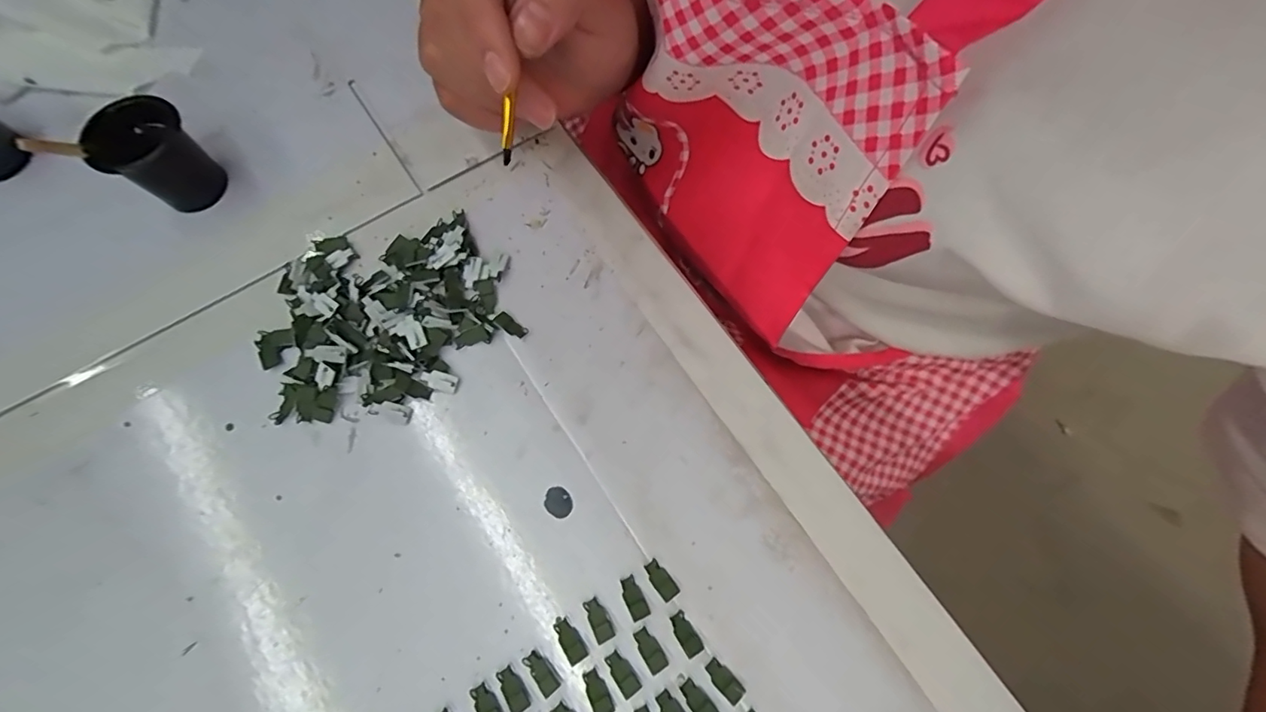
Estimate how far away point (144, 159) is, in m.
0.209
